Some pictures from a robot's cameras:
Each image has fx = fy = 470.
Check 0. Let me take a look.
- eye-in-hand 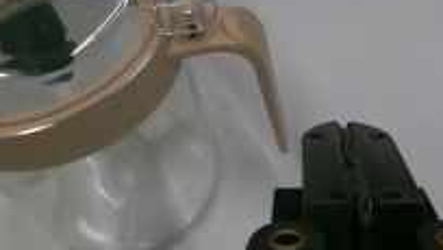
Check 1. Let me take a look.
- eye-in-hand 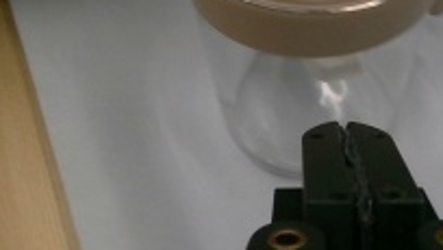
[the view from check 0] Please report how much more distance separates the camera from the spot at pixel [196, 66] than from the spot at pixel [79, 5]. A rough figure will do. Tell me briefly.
The spot at pixel [196, 66] sits 104 millimeters further back.
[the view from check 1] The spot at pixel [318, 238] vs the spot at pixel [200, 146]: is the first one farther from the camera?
no
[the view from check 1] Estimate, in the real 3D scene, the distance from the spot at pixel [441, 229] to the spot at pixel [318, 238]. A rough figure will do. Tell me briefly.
Roughly 19 millimeters in a straight line.
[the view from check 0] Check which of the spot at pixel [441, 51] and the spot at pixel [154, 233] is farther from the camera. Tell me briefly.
It's the spot at pixel [441, 51].
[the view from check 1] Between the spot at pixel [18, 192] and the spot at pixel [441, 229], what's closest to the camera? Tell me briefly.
Should be the spot at pixel [441, 229].
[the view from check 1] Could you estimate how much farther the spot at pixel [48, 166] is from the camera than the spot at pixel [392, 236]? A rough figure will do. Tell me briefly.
Approximately 142 millimeters.
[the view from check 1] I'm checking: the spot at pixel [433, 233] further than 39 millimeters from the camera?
yes
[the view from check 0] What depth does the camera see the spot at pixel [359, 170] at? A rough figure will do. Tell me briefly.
Looks like 87 millimeters.
